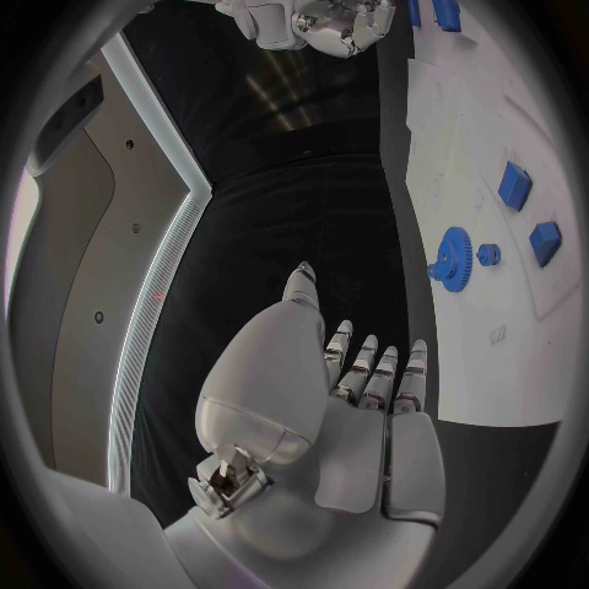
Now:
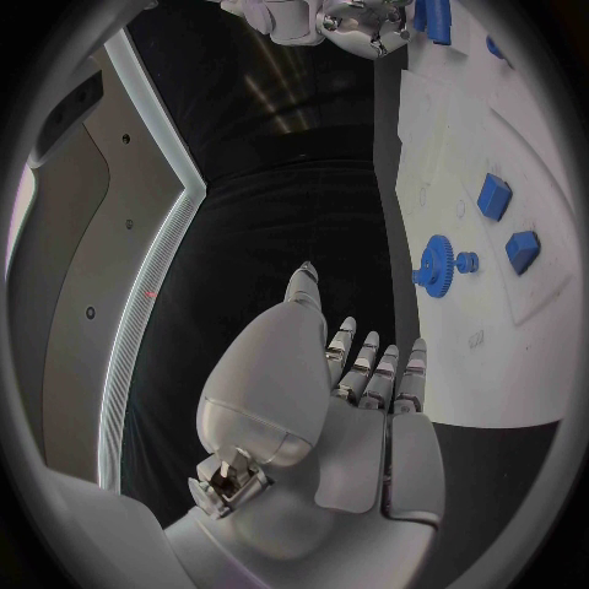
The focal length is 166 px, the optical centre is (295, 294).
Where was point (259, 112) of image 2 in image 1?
[262, 111]
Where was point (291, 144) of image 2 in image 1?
[295, 141]
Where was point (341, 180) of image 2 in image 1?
[348, 176]
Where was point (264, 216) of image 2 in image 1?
[271, 215]
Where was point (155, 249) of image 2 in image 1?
[162, 252]
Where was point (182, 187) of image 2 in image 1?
[187, 189]
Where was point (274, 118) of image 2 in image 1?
[277, 116]
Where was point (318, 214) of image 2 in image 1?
[325, 210]
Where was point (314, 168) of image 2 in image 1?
[320, 165]
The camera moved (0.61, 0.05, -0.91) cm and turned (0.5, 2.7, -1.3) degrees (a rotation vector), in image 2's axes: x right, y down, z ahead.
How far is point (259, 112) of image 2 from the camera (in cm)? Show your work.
Match in image 1: (262, 111)
Lens distortion: too large to triangulate
Estimated depth ≈ 103.6 cm
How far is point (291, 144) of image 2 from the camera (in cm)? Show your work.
Match in image 1: (295, 141)
Lens distortion: too large to triangulate
Estimated depth ≈ 119.0 cm
